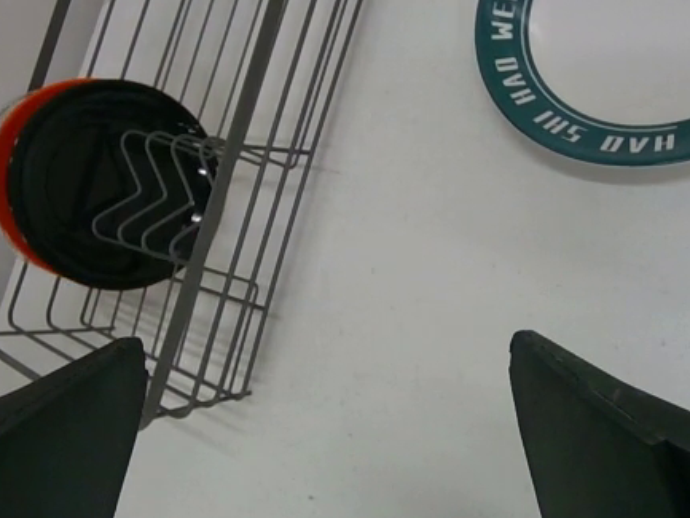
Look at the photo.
The surface at 228,166 has a depth from the camera of 34.4 cm.
The estimated depth of the surface at 397,180 from the camera is 40.8 cm.
In this image, the depth of the surface at 536,359 is roughly 12.6 cm.
The picture puts the surface at 533,96 at a depth of 35.0 cm.
The vector from the surface at 389,153 to the surface at 451,179 has a length of 5.2 cm.
The camera is separated from the surface at 635,502 by 8.3 cm.
